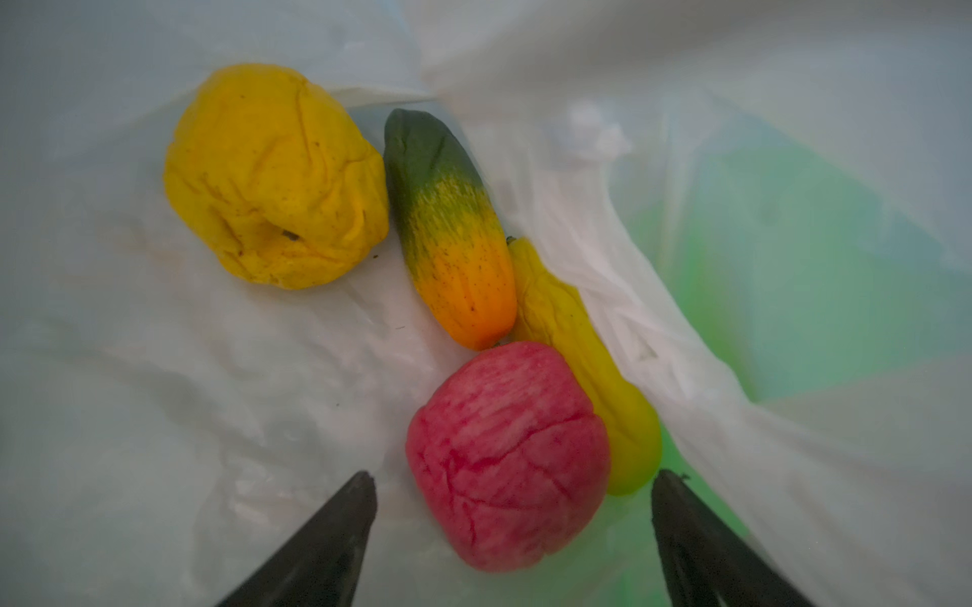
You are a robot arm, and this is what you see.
Is the green-to-orange oval fruit at (x=449, y=231) rightward of where the gripper currently is?
A) No
B) Yes
A

Checking alignment with the yellow-green long fruit at (x=589, y=378): does the arm go left or right?
A) left
B) right
B

How much lateral travel brings the tool tip in line with the yellow round fruit at (x=276, y=176)?
A) right: 7.4cm
B) left: 7.4cm
B

From the fingertips, how far forward (along the gripper axis) is the yellow round fruit at (x=276, y=176)?
A) 5.2cm
B) 3.5cm
A

Check the distance from my fingertips to the red fruit at (x=508, y=457).
1.6cm

How far ahead along the tool axis is the green-to-orange oval fruit at (x=449, y=231) from the TCP?
A) 12.8cm
B) 4.1cm
C) 7.2cm
D) 2.3cm
C

How far is it, along the gripper's heading, from the fingertips to the yellow-green long fruit at (x=589, y=378)?
A) 2.8cm
B) 1.6cm
C) 4.7cm
C

